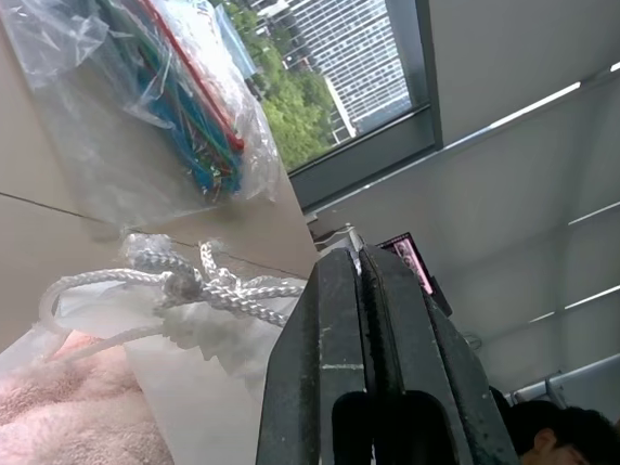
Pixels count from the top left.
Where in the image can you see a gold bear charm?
Not in this picture

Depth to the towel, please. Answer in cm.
15.3

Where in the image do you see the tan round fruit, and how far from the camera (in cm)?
Not in frame

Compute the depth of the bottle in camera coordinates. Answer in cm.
Bottle not visible

